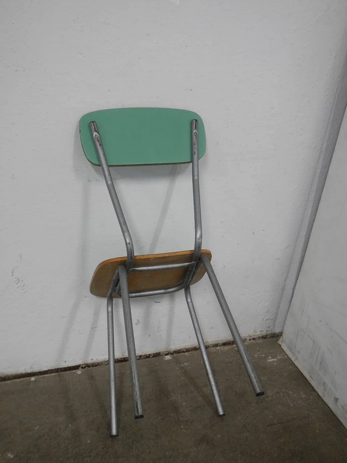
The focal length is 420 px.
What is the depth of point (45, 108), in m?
1.149
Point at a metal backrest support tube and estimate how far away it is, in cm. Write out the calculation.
Position in the image: (195, 198)
Endpoints: (187, 284), (195, 119)
Size in the image = sqrt((195 - 187)^2 + (284 - 119)^2) = 165 px
Actual size: about 45.5 cm
Distance = focal length * actual size / size in the image = 420 * 45.5 / 165 = 115.8 cm
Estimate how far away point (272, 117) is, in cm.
131.4
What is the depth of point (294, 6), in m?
1.207
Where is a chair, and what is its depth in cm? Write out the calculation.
Position in the image: (160, 267)
Endpoints: (137, 108), (142, 415)
Size in the image = sqrt((142 - 137)^2 + (415 - 108)^2) = 307 px
Actual size: about 84.6 cm
Distance = focal length * actual size / size in the image = 420 * 84.6 / 307 = 115.7 cm
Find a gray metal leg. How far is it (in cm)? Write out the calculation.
Position in the image: (130, 343)
Endpoints: (122, 265), (138, 417)
Size in the image = sqrt((138 - 122)^2 + (417 - 265)^2) = 153 px
Actual size: about 36.1 cm
Distance = focal length * actual size / size in the image = 420 * 36.1 / 153 = 99.1 cm
